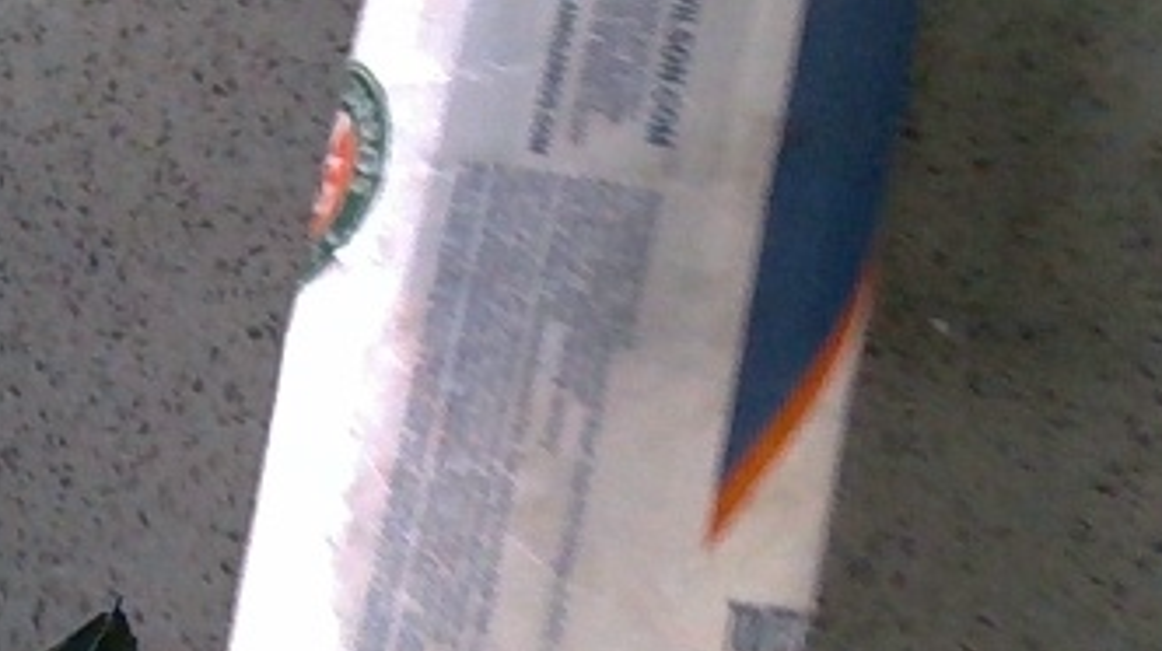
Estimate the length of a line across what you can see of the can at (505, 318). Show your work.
Real size ≈ 6.6 cm
Edge pixels: (304, 282), (852, 382)
Size in pixels = √((852 − 304)² + (382 − 282)²) = 557 px
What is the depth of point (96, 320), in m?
0.239
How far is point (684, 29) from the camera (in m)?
0.150
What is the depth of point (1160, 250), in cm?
19.9
